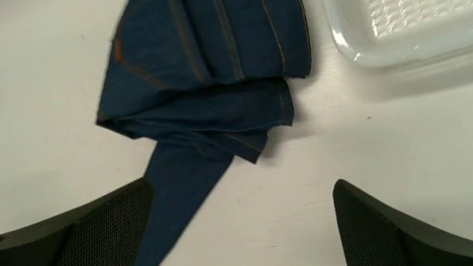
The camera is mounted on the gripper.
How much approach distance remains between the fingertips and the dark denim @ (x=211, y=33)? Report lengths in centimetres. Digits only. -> 22.2
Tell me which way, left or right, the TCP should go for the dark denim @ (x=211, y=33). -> left
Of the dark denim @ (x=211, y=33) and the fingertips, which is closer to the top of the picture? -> the dark denim @ (x=211, y=33)
